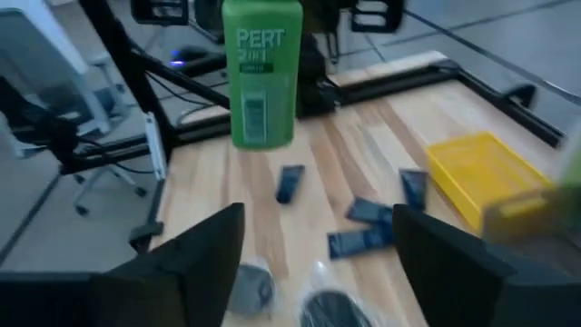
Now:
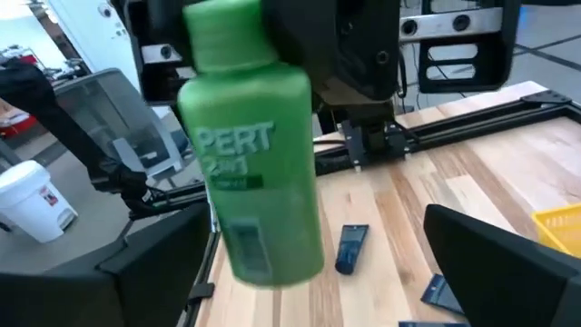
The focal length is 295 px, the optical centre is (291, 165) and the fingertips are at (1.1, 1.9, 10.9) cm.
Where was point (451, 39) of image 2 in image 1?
out of view
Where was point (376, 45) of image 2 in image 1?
out of view
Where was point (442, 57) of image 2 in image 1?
[364, 9]
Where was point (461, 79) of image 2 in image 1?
[376, 26]
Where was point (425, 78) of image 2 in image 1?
[354, 22]
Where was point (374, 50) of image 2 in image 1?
out of view
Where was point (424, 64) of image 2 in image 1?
[354, 11]
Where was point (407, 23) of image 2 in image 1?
out of view
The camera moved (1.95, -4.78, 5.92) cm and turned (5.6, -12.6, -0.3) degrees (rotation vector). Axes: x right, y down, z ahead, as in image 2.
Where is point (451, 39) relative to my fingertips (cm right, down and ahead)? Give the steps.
In image 1: out of view, so can't triangulate
Estimated depth ≈ 13.4 cm
Right of the camera ≈ 7.4 cm
Down from the camera ≈ -5.8 cm
Offset = (right, down, depth) - fingertips = (7.4, -5.8, 13.4) - (1.1, 1.9, 10.9) = (6.3, -7.7, 2.5) cm
Would closing now pinch that exact spot? no
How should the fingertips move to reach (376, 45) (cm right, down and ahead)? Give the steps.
In image 1: out of view, so can't triangulate
Estimated depth ≈ 12.0 cm
Right of the camera = (x - centre x) · depth / focal length = (376 - 291) · 12.0 / 295 = 3.5 cm
Down from the camera = (y - centre y) · depth / focal length = (45 - 165) · 12.0 / 295 = -4.9 cm
Offset = (right, down, depth) - fingertips = (3.5, -4.9, 12.0) - (1.1, 1.9, 10.9) = (2.4, -6.8, 1.1) cm
Would closing now pinch that exact spot? no
